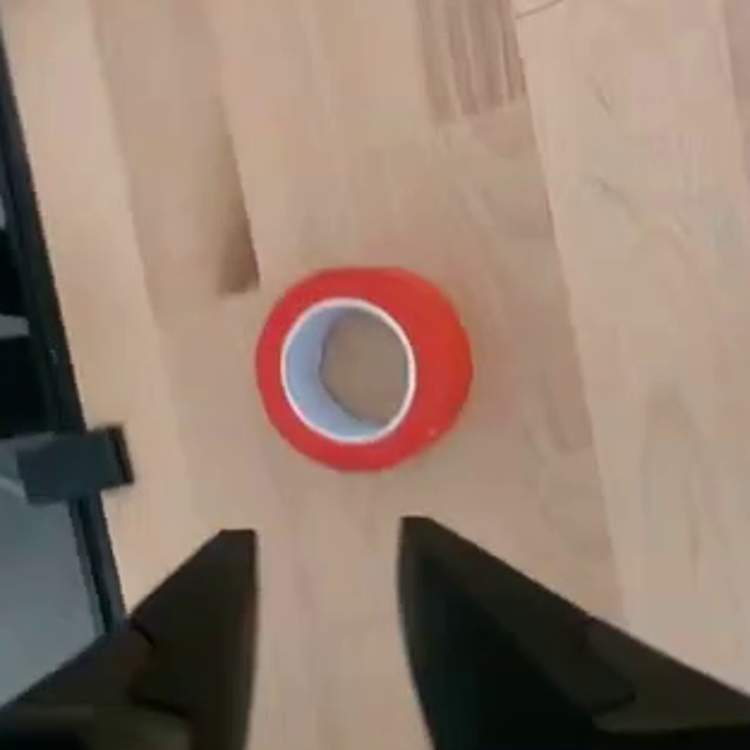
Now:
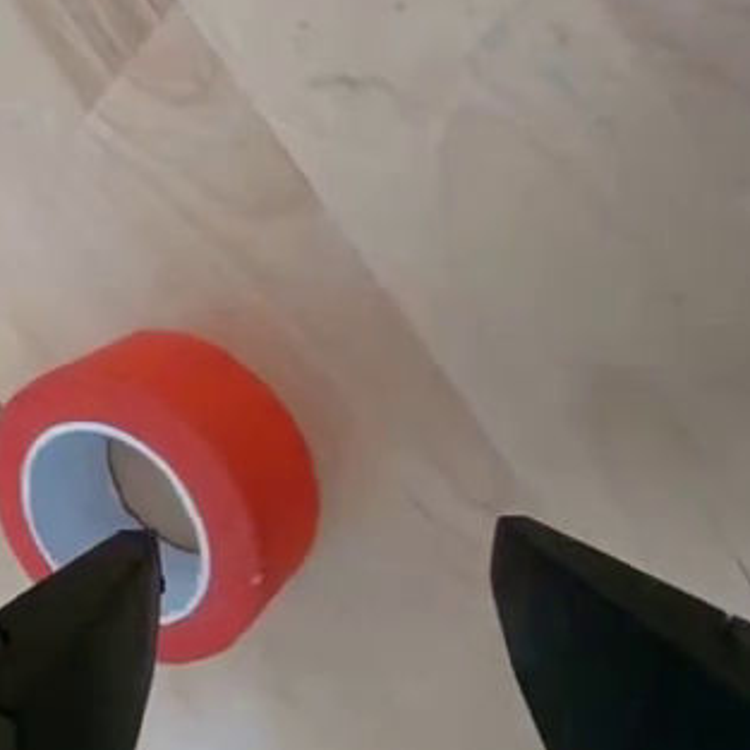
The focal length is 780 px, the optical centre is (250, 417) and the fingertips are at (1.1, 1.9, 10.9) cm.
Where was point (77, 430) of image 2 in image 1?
[356, 308]
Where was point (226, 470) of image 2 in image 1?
[441, 363]
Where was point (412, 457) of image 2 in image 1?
[535, 404]
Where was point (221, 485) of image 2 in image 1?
[436, 370]
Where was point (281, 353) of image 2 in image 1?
[484, 314]
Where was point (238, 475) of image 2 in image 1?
[445, 369]
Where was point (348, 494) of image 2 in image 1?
[488, 412]
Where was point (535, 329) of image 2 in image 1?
[643, 359]
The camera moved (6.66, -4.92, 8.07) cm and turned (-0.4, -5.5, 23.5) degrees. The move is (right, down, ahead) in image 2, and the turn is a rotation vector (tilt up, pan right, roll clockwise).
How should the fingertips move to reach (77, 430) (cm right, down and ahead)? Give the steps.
Match in image 1: (356, 308)
Lens distortion: small
Without the rotation = (356, 308) rotated by (0.4, 5.5, -23.5) degrees = (377, 252)
Shift in x = 377 − 77 = 300 px
Pixels from centre = 377 − 250 = 127 px
Depth = (focal length × move right − pixels from centre × move ahead) ÷ shift = (780 × 6.66 − 127 × 8.07) ÷ 300 = (5194.8 − 1024.89) ÷ 300 = 4169.91 ÷ 300 = 13.9 cm
Right of the camera = (x − centre x) × depth ÷ focal length = (77 − 250) × 13.9 ÷ 780 = -3.1 cm
Down from the camera = (y − centre y) × depth ÷ focal length = (430 − 417) × 13.9 ÷ 780 = 0.2 cm
Offset = (right, down, depth) − fingertips = (-3.1, 0.2, 13.9) − (1.1, 1.9, 10.9) = (-4.2, -1.7, 3.0) cm
Would closing now pinch that exact spot? no
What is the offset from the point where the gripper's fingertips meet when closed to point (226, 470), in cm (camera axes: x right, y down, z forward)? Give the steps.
Match in image 1: (441, 363)
Lens distortion: small
Without the rotation = (441, 363) rotated by (0.4, 5.5, -23.5) degrees = (481, 267)
Shift in x = 481 − 226 = 255 px
Pixels from centre = 481 − 250 = 231 px
Depth = (focal length × move right − pixels from centre × move ahead) ÷ shift = (780 × 6.66 − 231 × 8.07) ÷ 255 = (5194.8 − 1864.17) ÷ 255 = 3330.63 ÷ 255 = 13.1 cm
Right of the camera = (x − centre x) × depth ÷ focal length = (226 − 250) × 13.1 ÷ 780 = -0.4 cm
Down from the camera = (y − centre y) × depth ÷ focal length = (470 − 417) × 13.1 ÷ 780 = 0.9 cm
Offset = (right, down, depth) − fingertips = (-0.4, 0.9, 13.1) − (1.1, 1.9, 10.9) = (-1.5, -1.0, 2.2) cm
Would closing now pinch that exact spot? no
